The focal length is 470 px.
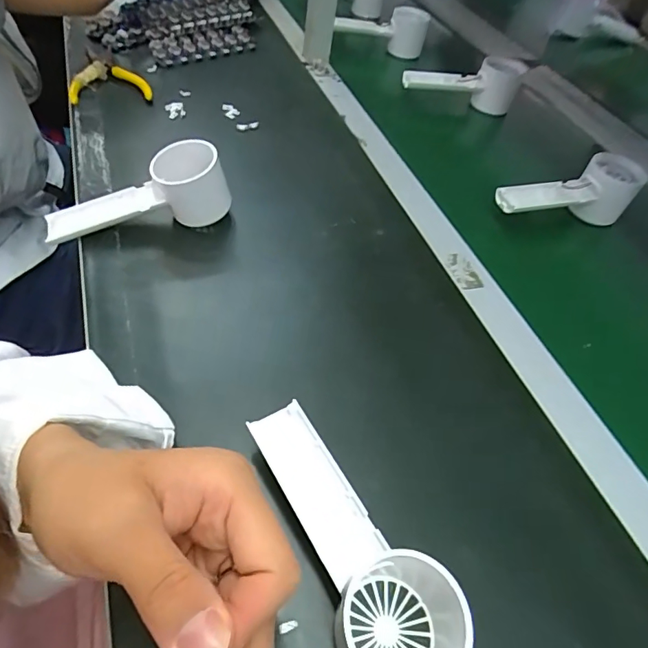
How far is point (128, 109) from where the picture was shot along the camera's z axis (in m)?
0.54

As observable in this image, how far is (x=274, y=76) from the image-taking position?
60.8 cm

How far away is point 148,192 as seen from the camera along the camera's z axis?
40.8cm

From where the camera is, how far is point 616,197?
47.0 cm

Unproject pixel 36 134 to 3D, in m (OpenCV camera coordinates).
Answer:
(-0.357, -0.235, 0.579)

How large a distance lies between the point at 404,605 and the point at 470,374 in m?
0.17

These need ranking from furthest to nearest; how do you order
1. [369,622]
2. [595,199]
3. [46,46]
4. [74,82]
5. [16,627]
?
[46,46], [74,82], [595,199], [16,627], [369,622]

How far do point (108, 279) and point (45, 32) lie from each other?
0.52m

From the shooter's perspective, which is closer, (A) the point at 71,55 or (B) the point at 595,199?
(B) the point at 595,199

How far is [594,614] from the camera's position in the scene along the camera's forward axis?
0.872 ft

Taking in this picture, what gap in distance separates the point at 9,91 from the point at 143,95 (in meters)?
0.15

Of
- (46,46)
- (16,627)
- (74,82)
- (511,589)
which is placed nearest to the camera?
(511,589)

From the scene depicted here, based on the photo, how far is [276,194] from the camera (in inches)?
18.08

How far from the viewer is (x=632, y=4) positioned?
38.55 inches

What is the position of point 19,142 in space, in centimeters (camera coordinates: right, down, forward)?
(-36.3, -21.7, 55.6)

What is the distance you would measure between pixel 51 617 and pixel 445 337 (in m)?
0.34

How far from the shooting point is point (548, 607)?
26.6cm

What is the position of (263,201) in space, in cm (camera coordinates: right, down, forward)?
(-5.9, -11.8, 45.2)

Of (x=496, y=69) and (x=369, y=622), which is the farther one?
(x=496, y=69)

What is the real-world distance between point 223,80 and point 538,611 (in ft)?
2.06

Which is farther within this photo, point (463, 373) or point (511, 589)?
point (463, 373)

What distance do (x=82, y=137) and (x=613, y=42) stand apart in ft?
3.13

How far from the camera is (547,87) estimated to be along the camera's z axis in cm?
69.9
